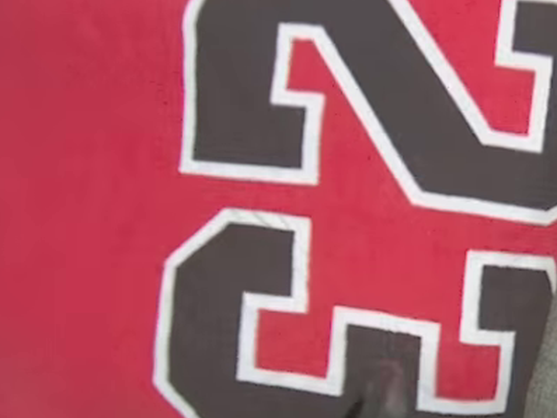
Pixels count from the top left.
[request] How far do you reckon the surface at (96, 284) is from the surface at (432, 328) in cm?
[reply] 7.6 cm
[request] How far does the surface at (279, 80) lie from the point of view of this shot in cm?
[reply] 13.7 cm
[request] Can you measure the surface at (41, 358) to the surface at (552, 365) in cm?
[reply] 11.4 cm
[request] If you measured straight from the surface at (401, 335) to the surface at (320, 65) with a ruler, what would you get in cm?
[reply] 5.1 cm
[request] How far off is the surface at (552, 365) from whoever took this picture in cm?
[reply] 13.2 cm
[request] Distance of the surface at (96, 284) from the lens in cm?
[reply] 16.4 cm
